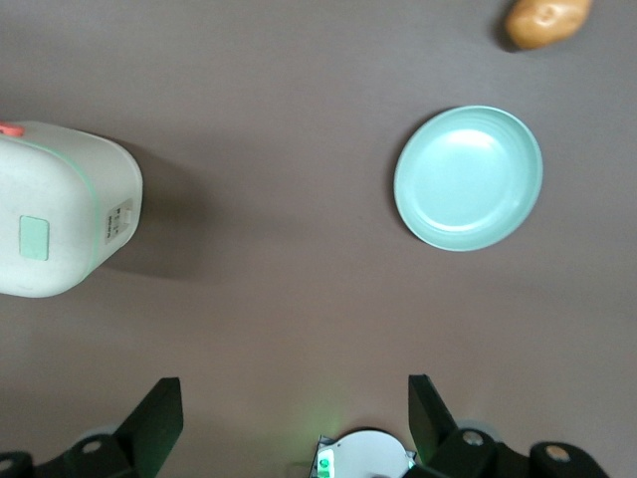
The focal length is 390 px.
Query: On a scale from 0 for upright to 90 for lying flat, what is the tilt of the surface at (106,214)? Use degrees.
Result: 2°.
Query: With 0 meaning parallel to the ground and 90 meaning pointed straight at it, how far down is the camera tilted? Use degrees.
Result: 70°.
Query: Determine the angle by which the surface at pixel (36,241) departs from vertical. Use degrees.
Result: 87°.
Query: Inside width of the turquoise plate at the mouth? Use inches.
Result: 7 in.
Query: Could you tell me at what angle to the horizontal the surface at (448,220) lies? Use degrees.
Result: 2°.
